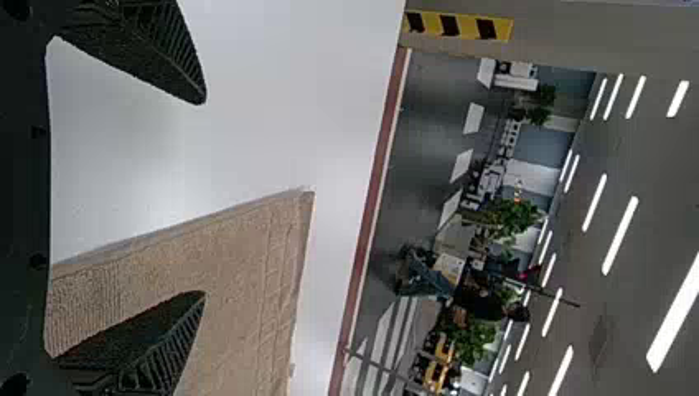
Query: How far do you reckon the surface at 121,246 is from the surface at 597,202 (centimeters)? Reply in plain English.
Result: The surface at 121,246 and the surface at 597,202 sit about 874.6 centimeters from each other.
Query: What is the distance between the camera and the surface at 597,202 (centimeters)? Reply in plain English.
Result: Measured from the camera, the surface at 597,202 is 724.4 centimeters away.
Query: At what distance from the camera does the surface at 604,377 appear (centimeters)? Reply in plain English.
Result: The distance from the camera to the surface at 604,377 is 442.5 centimeters.
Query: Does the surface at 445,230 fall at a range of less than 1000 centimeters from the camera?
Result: yes
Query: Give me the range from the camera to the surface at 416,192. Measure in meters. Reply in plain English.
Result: Looking through the camera, the surface at 416,192 is about 4.437 meters away.
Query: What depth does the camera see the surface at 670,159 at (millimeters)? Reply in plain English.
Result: Looking through the camera, the surface at 670,159 is about 4550 millimeters away.
